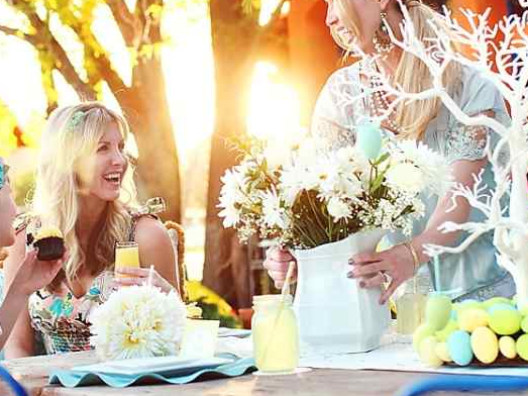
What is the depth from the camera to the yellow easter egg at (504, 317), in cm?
223.2
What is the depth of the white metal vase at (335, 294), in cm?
271.3
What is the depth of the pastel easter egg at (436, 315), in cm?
241.6
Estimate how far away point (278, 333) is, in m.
2.467
